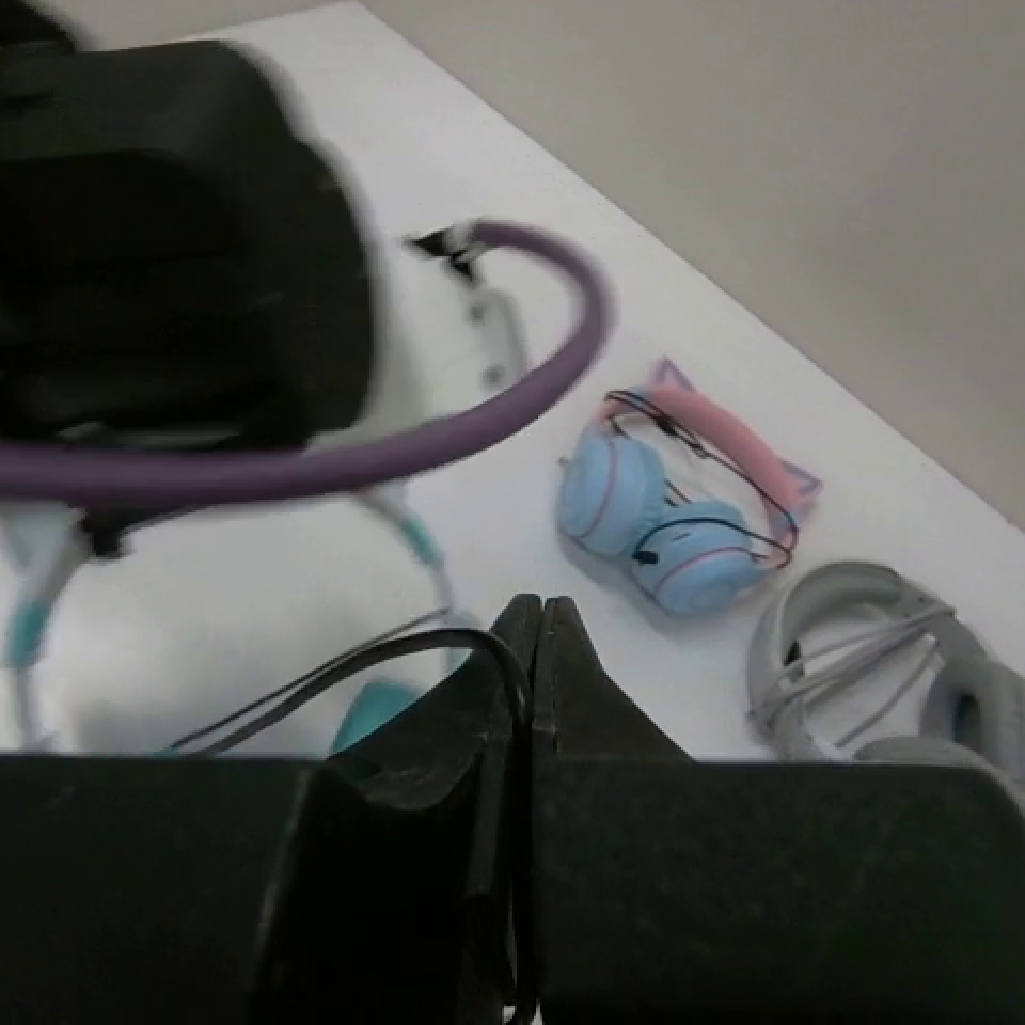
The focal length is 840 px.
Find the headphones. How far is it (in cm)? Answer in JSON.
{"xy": [686, 549], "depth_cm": 53.6}
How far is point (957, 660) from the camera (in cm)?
58.4
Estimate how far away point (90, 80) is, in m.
0.14
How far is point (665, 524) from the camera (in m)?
0.54
